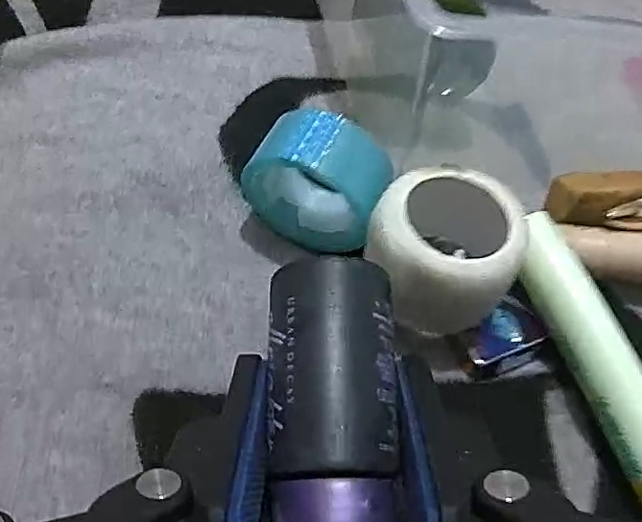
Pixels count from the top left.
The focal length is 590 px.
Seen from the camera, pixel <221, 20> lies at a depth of 23 centimeters.
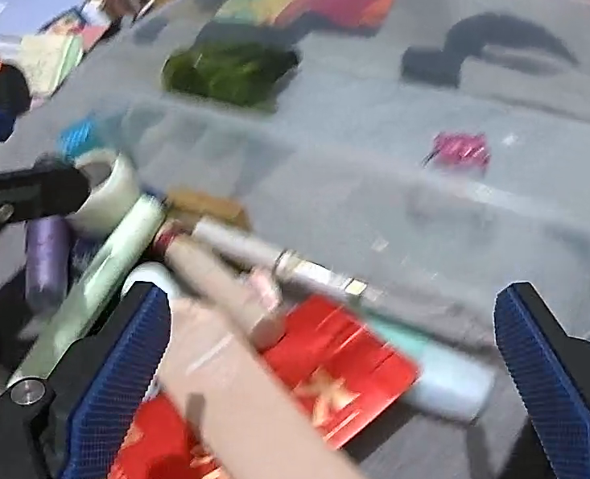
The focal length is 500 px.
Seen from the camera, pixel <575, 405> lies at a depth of 7 centimeters.
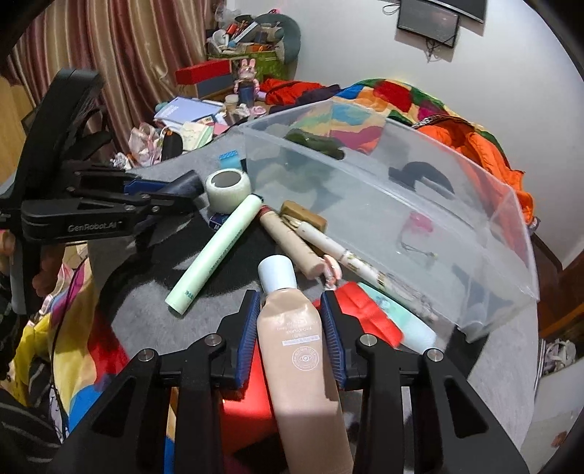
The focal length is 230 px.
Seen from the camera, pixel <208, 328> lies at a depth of 13 centimeters.
